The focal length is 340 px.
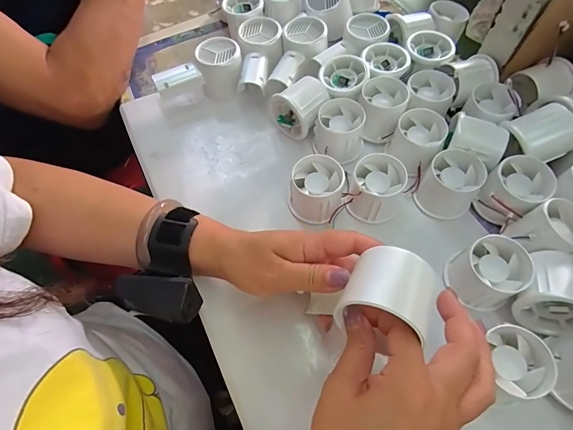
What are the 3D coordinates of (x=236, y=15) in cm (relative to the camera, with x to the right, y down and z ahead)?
(-6.7, -26.7, 45.6)

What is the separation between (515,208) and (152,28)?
0.54m

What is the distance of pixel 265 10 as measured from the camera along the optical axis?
1.560 feet

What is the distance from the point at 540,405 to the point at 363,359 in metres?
0.18

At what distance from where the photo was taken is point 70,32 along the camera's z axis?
425 millimetres

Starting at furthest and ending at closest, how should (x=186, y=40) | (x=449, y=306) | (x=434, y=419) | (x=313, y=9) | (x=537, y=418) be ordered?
1. (x=186, y=40)
2. (x=313, y=9)
3. (x=537, y=418)
4. (x=449, y=306)
5. (x=434, y=419)

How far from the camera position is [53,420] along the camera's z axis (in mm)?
191

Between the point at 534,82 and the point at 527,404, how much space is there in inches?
12.88

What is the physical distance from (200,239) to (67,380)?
0.414ft

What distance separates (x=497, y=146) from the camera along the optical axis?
13.58 inches

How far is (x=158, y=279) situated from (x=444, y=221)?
28.3 centimetres

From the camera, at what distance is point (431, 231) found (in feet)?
1.13

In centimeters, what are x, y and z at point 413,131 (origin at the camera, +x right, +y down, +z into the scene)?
(13.5, -8.9, 36.5)

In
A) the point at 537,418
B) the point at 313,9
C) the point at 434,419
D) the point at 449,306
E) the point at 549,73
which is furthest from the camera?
the point at 313,9

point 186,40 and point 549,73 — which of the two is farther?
point 186,40

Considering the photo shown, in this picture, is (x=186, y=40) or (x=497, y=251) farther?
(x=186, y=40)

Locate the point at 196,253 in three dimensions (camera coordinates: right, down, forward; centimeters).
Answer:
(-7.4, 3.2, 28.0)

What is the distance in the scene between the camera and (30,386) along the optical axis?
0.621 feet

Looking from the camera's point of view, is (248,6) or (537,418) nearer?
(537,418)

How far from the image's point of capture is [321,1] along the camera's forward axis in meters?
0.45

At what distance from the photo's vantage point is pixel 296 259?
26.0 centimetres

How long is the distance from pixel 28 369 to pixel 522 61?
51.5cm

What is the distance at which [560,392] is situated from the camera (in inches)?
10.27
